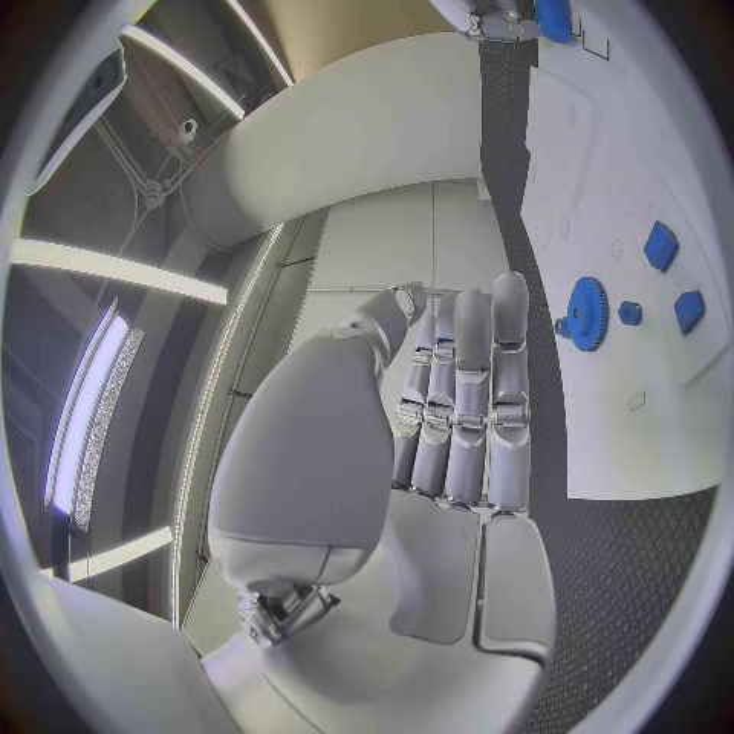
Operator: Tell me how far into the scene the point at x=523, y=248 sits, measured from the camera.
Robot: The camera is separated from the point at x=523, y=248 by 30.0 cm.
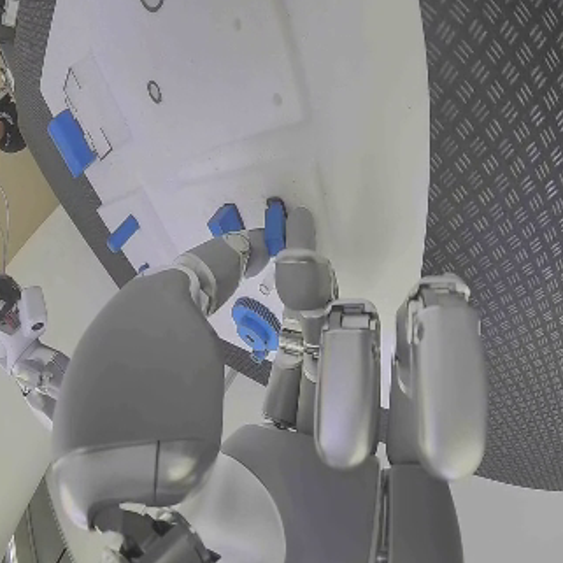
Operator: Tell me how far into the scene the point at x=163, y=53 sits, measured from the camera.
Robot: The camera is separated from the point at x=163, y=53 by 9.8 cm.
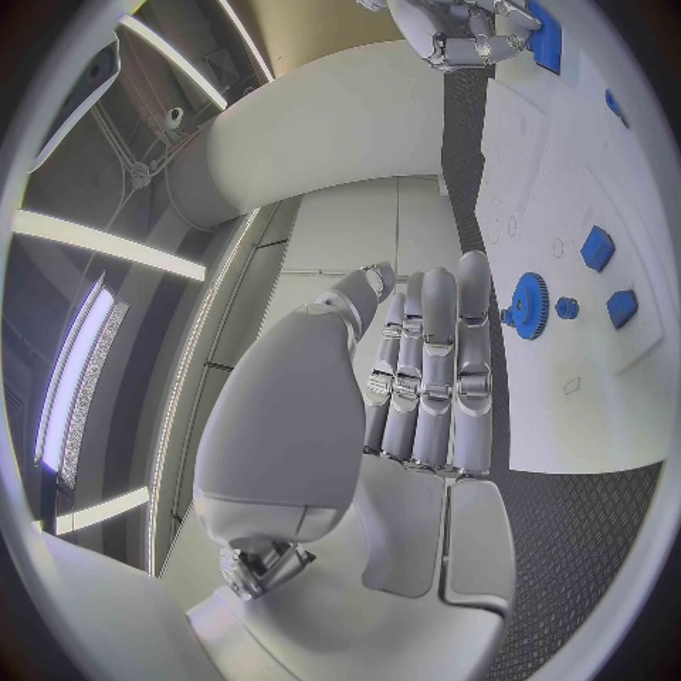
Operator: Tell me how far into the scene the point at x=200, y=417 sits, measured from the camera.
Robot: The camera is separated from the point at x=200, y=417 by 127.2 cm.
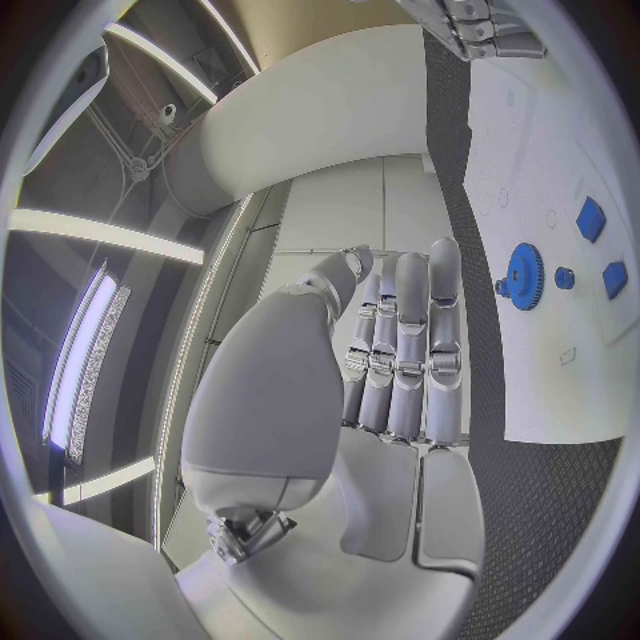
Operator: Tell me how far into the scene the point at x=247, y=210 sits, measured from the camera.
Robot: The camera is separated from the point at x=247, y=210 by 194.1 cm.
